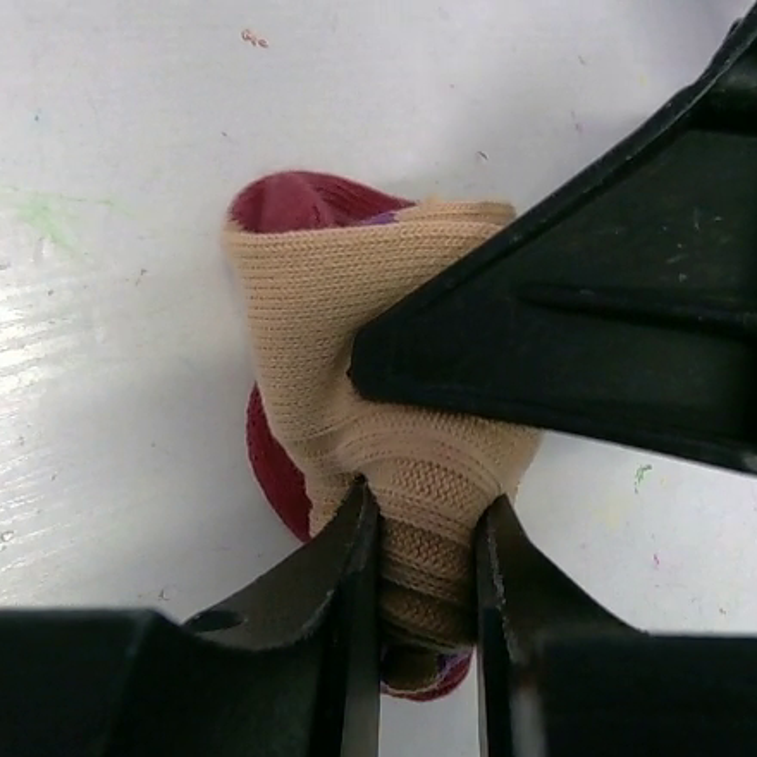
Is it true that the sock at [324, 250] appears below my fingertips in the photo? No.
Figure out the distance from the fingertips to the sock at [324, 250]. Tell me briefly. 5.8 cm, roughly.
